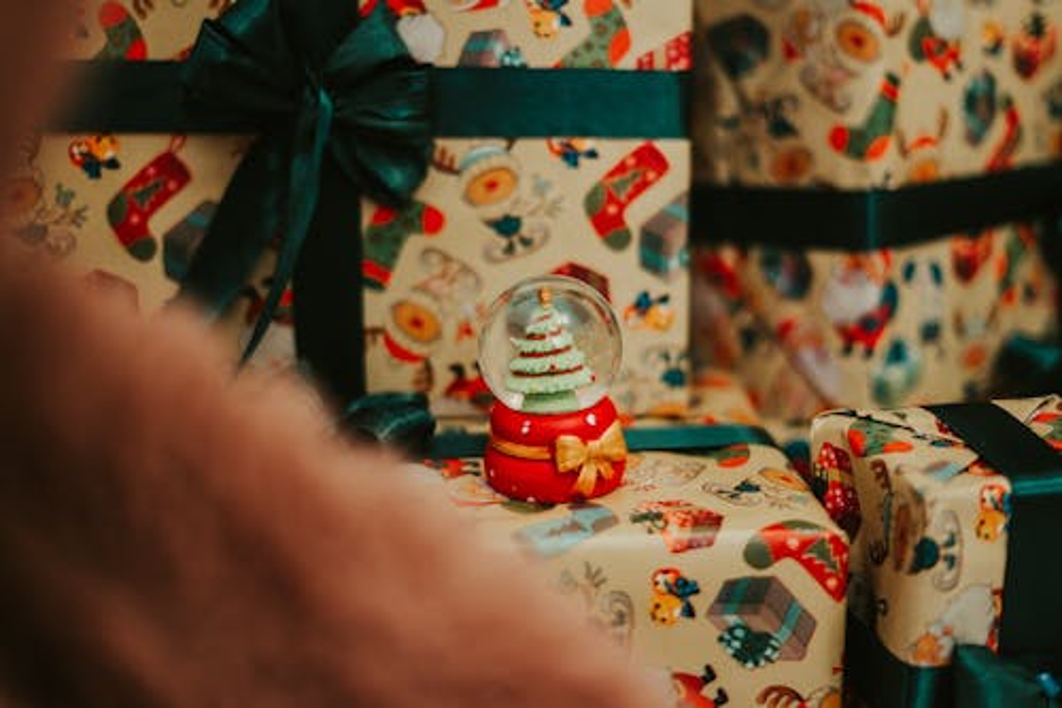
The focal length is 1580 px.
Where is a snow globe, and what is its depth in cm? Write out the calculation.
Position in the image: (553, 392)
Edges: (546, 277), (557, 502)
Span in pixels = √((557 − 546)² + (502 − 277)²) = 225 px
Real span ≈ 8.5 cm
Depth = focal length × real span ÷ span in pixels = 1580 × 8.5 ÷ 225 = 59.7 cm
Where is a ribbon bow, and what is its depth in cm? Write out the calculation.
Position in the image: (591, 458)
Edges: (557, 468), (625, 443)
Span in pixels = √((625 − 557)² + (468 − 443)²) = 72 px
Real span ≈ 2.7 cm
Depth = focal length × real span ÷ span in pixels = 1580 × 2.7 ÷ 72 = 59.2 cm
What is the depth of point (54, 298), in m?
0.347
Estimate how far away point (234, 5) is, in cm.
62.5
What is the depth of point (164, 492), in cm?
35.2
